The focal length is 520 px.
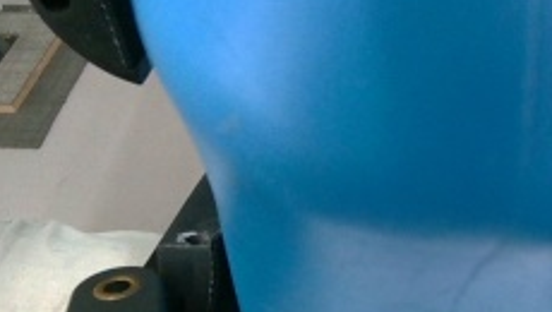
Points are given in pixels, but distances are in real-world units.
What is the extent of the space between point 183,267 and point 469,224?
0.047 m

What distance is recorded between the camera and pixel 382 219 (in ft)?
0.147

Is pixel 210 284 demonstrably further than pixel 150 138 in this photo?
No

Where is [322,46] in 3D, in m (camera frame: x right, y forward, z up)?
(0.004, 0.040, 0.008)

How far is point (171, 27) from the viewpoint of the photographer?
0.046m

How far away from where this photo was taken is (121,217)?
1137 mm

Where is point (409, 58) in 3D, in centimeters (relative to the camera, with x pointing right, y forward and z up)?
(1.0, 3.9, 0.7)

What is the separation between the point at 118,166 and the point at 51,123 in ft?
0.826

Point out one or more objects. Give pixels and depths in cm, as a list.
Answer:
- blue wall (471,58): 3.8 cm

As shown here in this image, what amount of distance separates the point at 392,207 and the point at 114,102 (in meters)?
1.412

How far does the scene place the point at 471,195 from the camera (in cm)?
4.2

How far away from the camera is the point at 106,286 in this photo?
0.249 feet

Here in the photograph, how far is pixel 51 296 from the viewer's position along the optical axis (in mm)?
427

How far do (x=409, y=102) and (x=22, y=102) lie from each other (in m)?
1.527

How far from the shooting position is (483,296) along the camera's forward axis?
5.2 centimetres

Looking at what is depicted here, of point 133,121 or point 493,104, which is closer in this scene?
point 493,104

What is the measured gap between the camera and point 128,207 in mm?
1151

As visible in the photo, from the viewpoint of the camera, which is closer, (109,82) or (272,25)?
(272,25)
